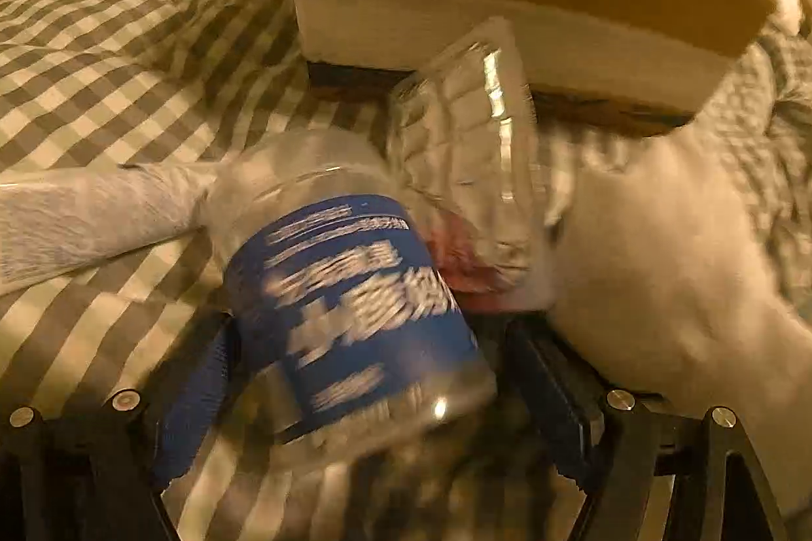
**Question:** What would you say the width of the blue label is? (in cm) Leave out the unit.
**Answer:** 5.2

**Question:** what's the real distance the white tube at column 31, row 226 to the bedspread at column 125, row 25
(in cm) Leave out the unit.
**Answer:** 13.7

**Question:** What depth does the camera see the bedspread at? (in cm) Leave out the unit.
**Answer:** 16.3

